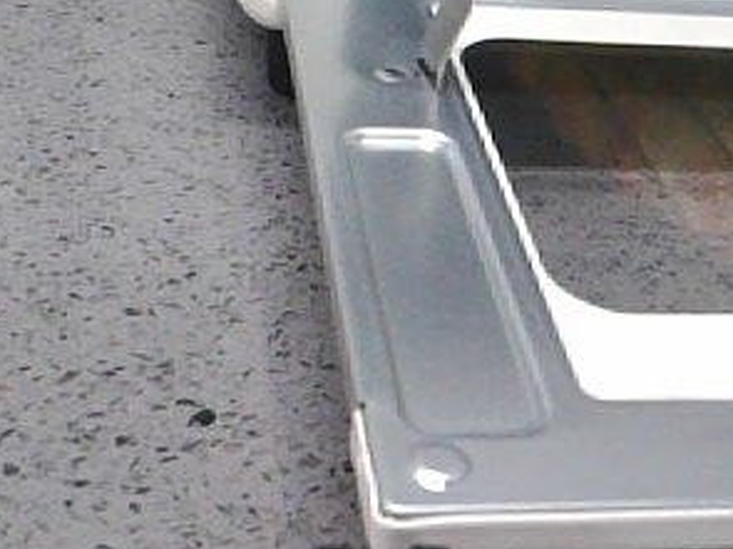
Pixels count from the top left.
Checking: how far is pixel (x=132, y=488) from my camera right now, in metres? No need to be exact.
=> Somewhere near 0.19 m.
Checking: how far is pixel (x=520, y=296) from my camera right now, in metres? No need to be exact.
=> Somewhere near 0.18 m.
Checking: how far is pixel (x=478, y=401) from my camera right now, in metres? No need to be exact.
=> Somewhere near 0.16 m.
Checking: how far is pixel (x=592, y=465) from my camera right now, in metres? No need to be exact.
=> Somewhere near 0.15 m.
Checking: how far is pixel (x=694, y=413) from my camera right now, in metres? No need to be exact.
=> Somewhere near 0.16 m.
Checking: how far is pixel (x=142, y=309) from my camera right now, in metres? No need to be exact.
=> Somewhere near 0.23 m.
